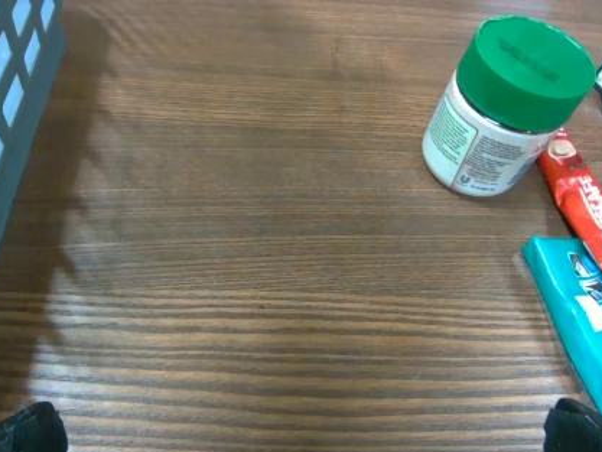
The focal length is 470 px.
How far should the hand move laterally to line up with the small packet seen at (583,202)?
Answer: Right by 17.0 centimeters.
how far ahead of the gripper tips is the small packet seen at (583,202) along its axis
Answer: Around 20.3 centimeters.
